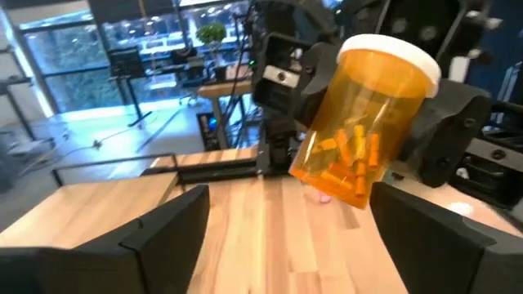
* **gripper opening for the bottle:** 1.5 inches
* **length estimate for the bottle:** 2.7 inches
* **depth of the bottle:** 4.2 inches
